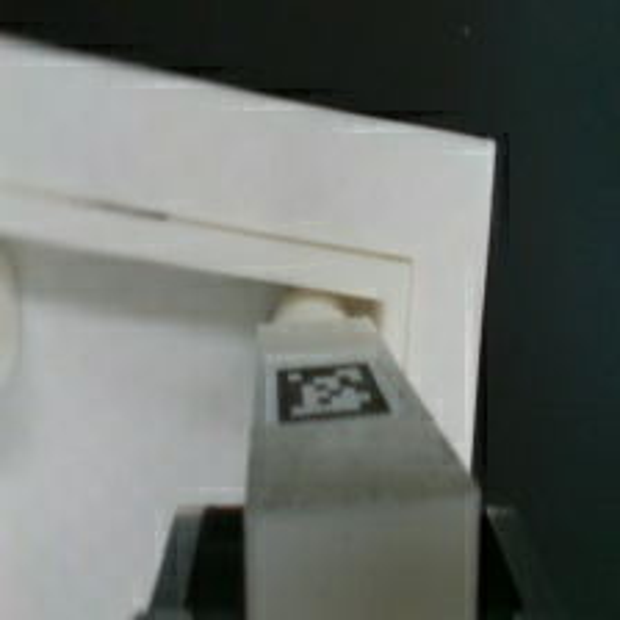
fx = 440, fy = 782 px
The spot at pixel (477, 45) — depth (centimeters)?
That's 14.3 cm.
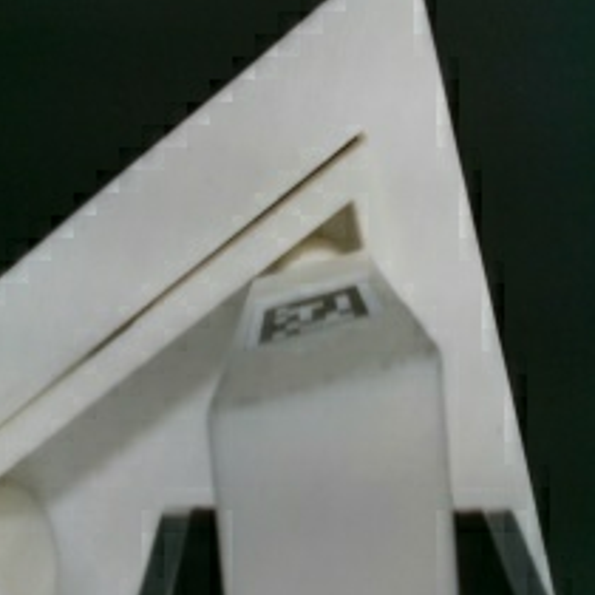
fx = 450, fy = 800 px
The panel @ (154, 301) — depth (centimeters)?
That's 12.2 cm.
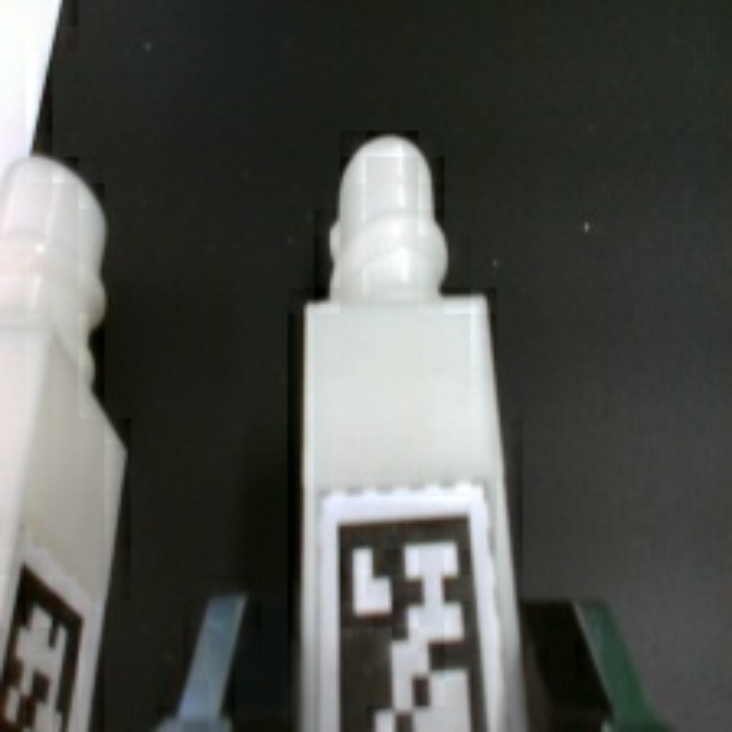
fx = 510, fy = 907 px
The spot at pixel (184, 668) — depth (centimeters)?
That's 10.0 cm.
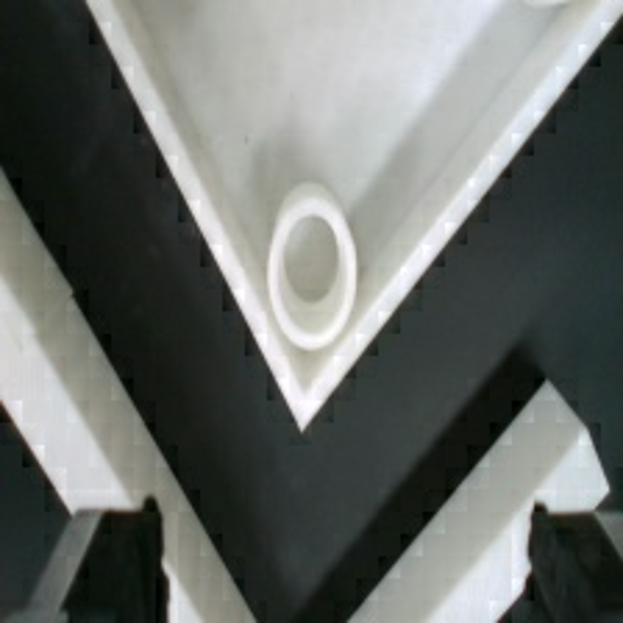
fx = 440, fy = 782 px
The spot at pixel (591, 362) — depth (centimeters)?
That's 20.4 cm.
